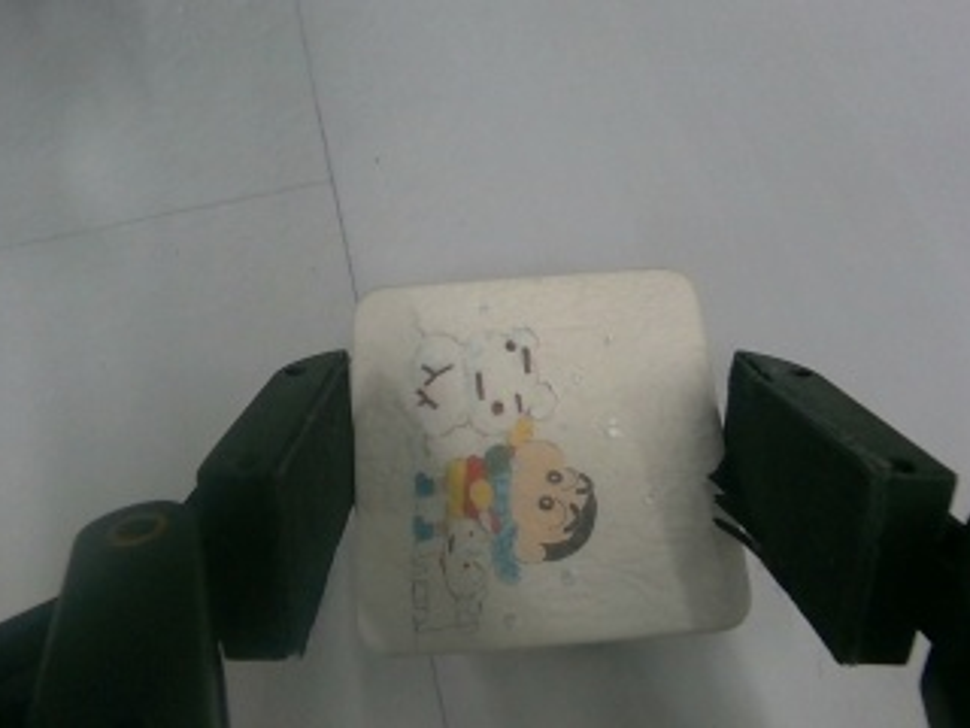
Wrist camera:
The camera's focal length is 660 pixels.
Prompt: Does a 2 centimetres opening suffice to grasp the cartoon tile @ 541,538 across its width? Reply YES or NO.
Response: NO

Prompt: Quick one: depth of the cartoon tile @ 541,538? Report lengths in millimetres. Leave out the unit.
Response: 82

